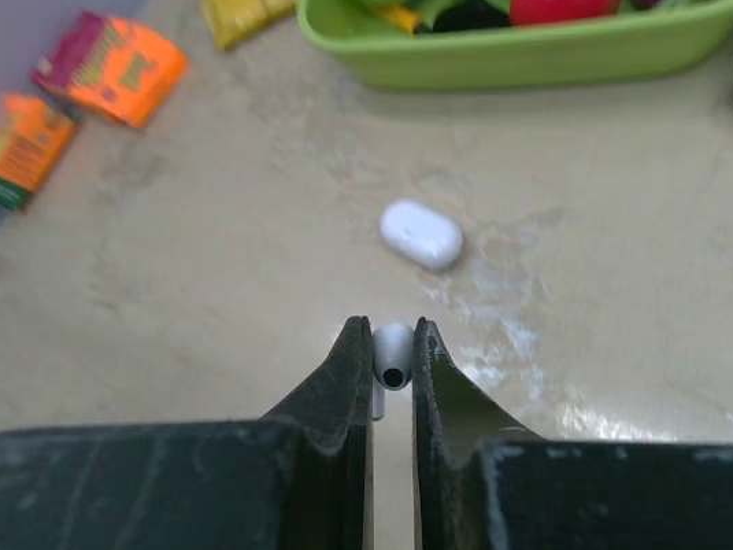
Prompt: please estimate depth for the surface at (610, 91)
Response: around 40.0 cm

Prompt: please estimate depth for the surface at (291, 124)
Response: around 51.0 cm

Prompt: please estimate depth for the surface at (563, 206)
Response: around 37.9 cm

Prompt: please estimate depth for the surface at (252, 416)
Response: around 40.4 cm

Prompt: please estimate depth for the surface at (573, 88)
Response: around 41.3 cm

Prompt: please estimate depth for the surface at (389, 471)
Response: around 35.2 cm

